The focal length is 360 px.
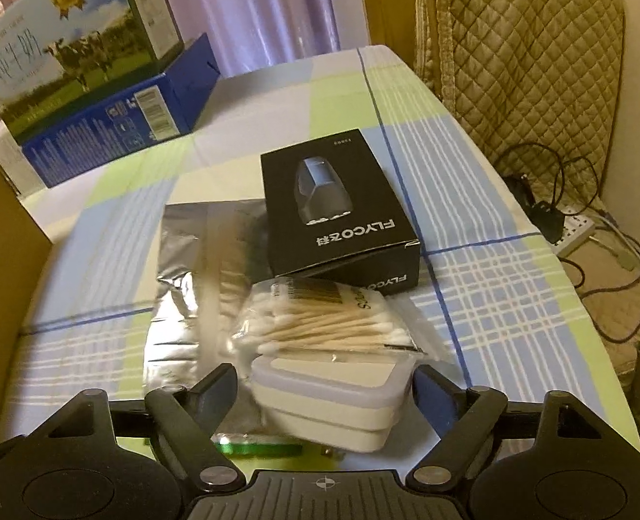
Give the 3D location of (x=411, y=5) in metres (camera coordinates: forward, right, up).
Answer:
(0.479, 0.147, 0.420)

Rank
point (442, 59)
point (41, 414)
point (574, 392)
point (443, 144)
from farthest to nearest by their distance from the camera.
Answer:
1. point (442, 59)
2. point (443, 144)
3. point (41, 414)
4. point (574, 392)

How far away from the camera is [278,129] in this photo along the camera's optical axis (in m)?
0.391

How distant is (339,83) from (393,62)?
99 mm

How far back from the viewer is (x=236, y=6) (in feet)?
3.640

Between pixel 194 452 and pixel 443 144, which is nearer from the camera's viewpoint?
pixel 194 452

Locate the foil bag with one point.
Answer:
[190, 263]

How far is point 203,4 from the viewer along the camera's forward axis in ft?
3.604

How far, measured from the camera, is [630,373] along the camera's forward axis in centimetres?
39.6

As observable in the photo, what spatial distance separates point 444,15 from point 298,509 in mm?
598

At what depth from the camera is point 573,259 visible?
0.567 meters

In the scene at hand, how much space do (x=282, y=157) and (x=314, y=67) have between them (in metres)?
0.328

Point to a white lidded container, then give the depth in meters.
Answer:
(331, 394), 0.114 meters

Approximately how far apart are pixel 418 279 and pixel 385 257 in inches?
1.72

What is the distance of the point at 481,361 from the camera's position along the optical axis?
182mm

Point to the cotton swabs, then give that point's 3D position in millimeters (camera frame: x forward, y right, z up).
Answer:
(326, 321), at (149, 3, -25)

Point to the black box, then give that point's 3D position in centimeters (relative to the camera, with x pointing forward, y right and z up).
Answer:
(336, 209), at (21.6, 1.0, 3.0)

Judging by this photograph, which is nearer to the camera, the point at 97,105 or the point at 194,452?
the point at 194,452

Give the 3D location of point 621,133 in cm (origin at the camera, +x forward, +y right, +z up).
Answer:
(52.8, 62.0, 27.6)

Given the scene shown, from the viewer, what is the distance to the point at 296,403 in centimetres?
12.0

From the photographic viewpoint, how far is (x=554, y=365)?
16.8 centimetres
